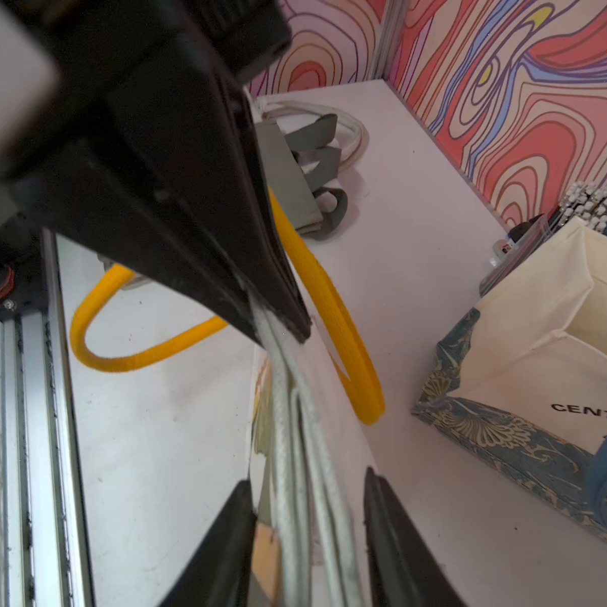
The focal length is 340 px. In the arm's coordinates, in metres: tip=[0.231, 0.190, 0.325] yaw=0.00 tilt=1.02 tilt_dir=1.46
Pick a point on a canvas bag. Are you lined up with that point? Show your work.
Canvas bag: at (548, 359)
Spot straight below the gripper: (317, 497)
Error right in the picture ≈ 0.191 m
Error up in the picture ≈ 0.092 m
Picture right, in the arm's axes = (cos(yaw), sin(yaw)) = (cos(0.00), sin(0.00)) = (1.000, 0.000)
Picture up, in the arm's axes = (-sin(yaw), cos(yaw)) = (0.000, 1.000)
Move = error right · picture right + error up · picture up = 0.191 · (1.000, 0.000) + 0.092 · (0.000, 1.000) = (0.191, 0.092) m
Target = tip + move = (0.231, 0.190) + (0.191, 0.092) = (0.422, 0.282) m
Length of the move = √(0.191² + 0.092²) = 0.212 m
Lined up (within 0.02 m)? 0.212 ≥ 0.02, so no
